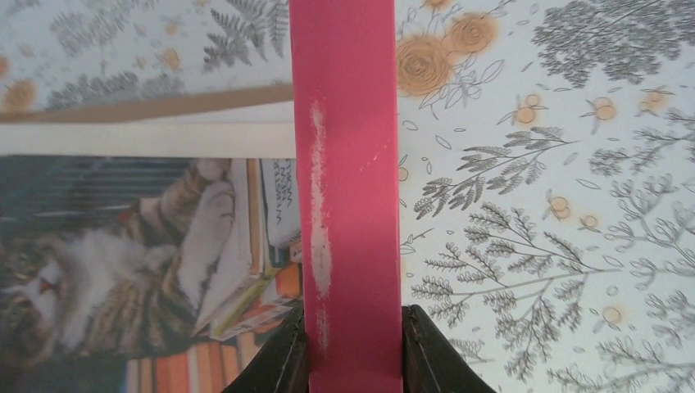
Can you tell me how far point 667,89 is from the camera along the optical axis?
0.22 m

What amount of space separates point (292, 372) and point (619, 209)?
0.23 meters

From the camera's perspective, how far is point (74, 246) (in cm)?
26.2

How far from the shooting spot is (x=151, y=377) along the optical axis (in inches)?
9.42

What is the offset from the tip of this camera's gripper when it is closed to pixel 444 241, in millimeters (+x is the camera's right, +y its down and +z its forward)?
(59, -5, 131)

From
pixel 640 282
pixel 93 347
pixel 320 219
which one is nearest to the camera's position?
pixel 320 219

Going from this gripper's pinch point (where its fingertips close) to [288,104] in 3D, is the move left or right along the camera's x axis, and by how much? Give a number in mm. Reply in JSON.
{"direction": "left", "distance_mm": 44}

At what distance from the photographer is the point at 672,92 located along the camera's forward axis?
0.22 meters

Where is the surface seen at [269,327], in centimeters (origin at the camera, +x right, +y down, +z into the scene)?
(-5.2, 8.7, 23.1)

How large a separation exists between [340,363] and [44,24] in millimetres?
392

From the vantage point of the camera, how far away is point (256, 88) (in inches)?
10.32

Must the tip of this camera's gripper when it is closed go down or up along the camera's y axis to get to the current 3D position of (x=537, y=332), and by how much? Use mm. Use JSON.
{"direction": "down", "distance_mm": 47}

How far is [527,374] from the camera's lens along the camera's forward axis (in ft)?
0.68

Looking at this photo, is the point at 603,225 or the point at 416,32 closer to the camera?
the point at 603,225

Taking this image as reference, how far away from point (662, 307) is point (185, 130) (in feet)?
1.07

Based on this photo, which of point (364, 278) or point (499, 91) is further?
point (499, 91)

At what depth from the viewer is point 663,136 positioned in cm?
21.4

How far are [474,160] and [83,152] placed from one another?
291 mm

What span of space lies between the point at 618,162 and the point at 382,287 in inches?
8.45

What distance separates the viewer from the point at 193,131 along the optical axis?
259 mm

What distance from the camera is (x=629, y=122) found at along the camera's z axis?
21.9 cm

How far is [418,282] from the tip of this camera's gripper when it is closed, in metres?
0.14

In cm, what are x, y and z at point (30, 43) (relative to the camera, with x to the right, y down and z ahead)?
(-27.5, -13.1, 30.4)

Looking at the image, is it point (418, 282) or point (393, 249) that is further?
point (418, 282)

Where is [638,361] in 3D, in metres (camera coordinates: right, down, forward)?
(0.165, 0.095, 0.200)

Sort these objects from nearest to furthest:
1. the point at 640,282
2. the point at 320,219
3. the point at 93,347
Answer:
1. the point at 320,219
2. the point at 640,282
3. the point at 93,347

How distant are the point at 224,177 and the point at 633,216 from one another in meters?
0.26
